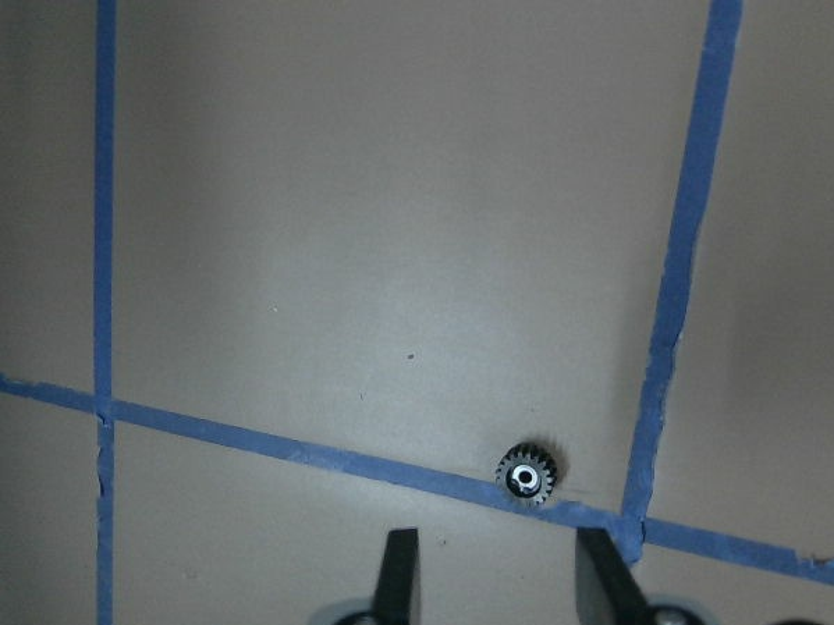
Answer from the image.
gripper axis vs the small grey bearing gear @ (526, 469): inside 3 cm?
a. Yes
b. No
a.
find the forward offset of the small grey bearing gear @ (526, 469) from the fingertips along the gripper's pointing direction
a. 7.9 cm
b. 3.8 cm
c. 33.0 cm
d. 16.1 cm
a.
